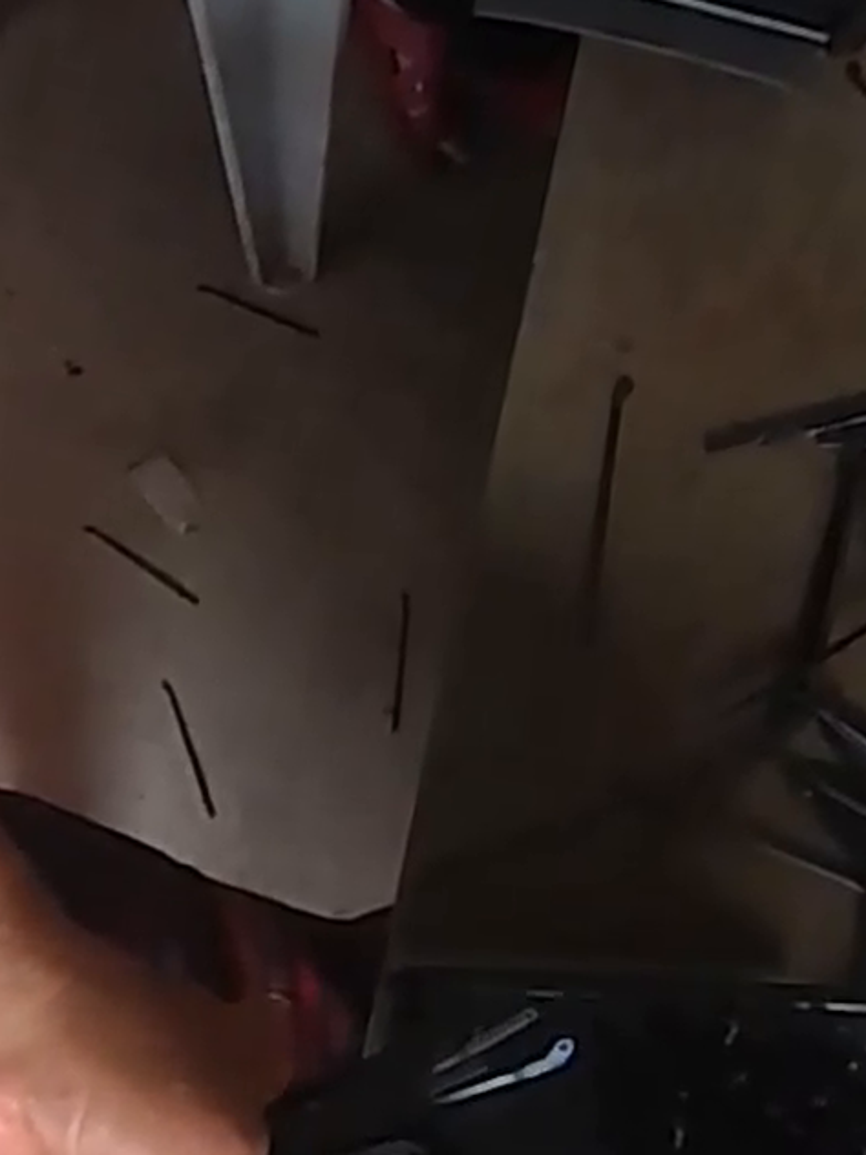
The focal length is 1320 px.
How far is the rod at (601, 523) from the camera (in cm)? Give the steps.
Edge pixels: (625, 374), (585, 638)
Physical size ≈ 10.6 cm
Size in pixels = sqrt((625 - 585)^2 + (638 - 374)^2) = 267 px
Distance from the camera = focal length * physical size / size in pixels = 1320 * 10.6 / 267 = 52.4 cm
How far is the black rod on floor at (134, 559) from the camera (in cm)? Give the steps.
Edge pixels: (85, 524), (199, 603)
Physical size ≈ 10.8 cm
Size in pixels = sqrt((199 - 85)^2 + (603 - 524)^2) = 139 px
Distance from the camera = focal length * physical size / size in pixels = 1320 * 10.8 / 139 = 102.6 cm
